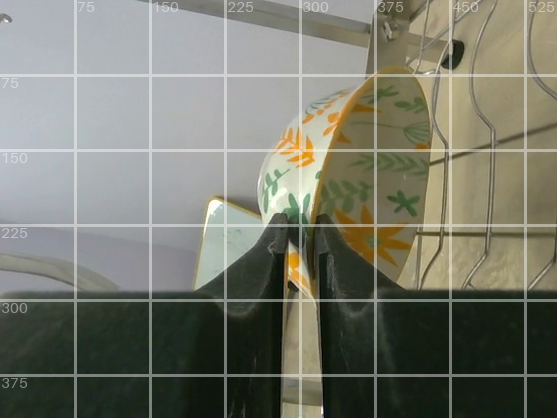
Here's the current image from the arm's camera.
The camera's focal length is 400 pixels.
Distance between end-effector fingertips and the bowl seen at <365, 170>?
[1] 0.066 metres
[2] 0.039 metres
1
